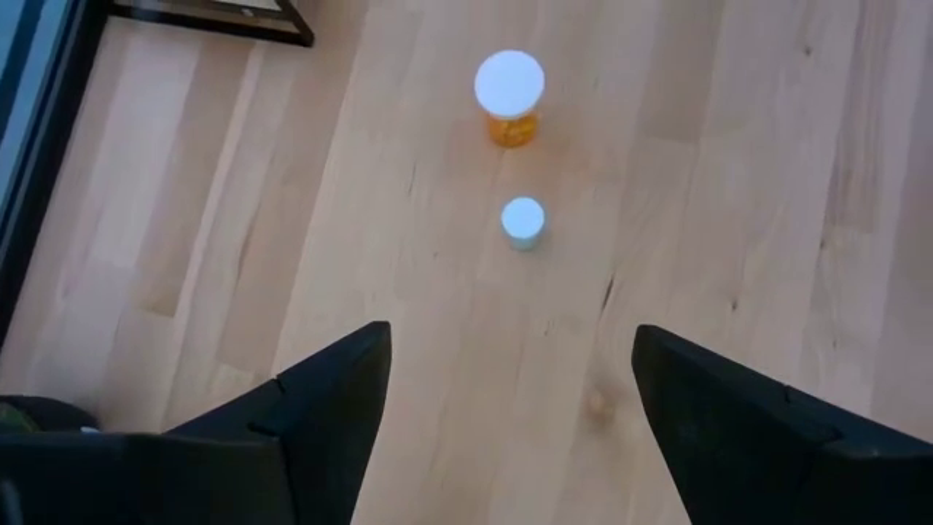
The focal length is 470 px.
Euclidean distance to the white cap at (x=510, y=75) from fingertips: 24.3 centimetres
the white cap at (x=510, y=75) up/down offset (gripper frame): 6.8 centimetres up
